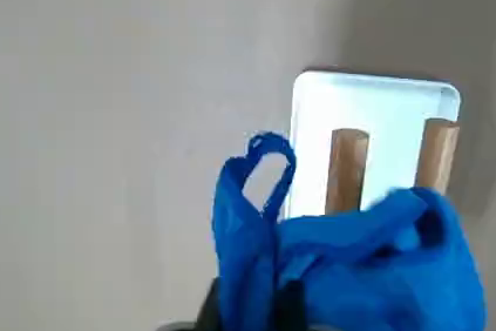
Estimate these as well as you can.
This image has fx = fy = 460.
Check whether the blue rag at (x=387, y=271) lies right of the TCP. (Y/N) Y
